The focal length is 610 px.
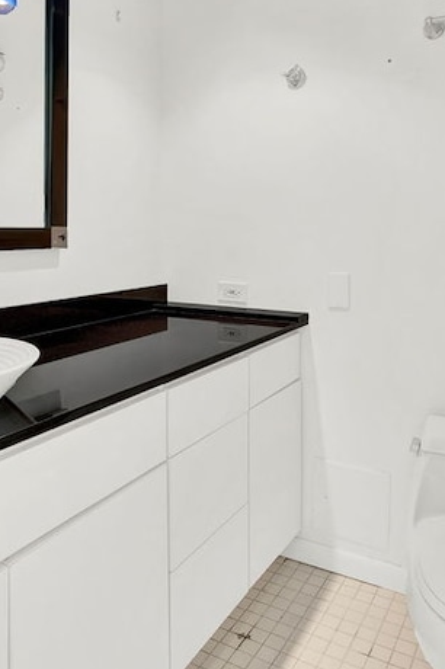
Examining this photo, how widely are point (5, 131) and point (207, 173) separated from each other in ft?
2.72

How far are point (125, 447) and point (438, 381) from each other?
1099mm

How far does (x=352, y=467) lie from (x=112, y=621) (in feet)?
3.55

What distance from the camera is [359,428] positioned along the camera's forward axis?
2.13 metres

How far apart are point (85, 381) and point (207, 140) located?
4.11 feet

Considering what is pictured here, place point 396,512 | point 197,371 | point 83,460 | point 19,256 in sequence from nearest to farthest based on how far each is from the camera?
1. point 83,460
2. point 197,371
3. point 19,256
4. point 396,512

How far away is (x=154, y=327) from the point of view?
2.00m

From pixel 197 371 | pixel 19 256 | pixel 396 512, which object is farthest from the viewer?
pixel 396 512

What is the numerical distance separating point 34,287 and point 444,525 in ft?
4.32

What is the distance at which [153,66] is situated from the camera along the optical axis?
7.37 feet

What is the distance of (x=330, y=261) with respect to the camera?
6.78ft

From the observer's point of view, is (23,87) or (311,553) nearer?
(23,87)

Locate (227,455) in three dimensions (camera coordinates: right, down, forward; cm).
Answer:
(1, 31, 171)

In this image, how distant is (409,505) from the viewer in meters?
1.90

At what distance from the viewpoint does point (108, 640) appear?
1.31 meters

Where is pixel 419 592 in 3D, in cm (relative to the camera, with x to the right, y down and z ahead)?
(43, 55, 146)

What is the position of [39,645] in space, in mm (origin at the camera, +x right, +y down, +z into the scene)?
(-315, 520, 1131)

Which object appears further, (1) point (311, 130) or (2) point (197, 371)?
(1) point (311, 130)

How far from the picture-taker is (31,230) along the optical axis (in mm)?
1785

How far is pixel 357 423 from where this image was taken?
2127mm

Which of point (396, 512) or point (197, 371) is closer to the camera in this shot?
point (197, 371)

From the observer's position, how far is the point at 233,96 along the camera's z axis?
2144 millimetres

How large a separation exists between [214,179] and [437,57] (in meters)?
0.87
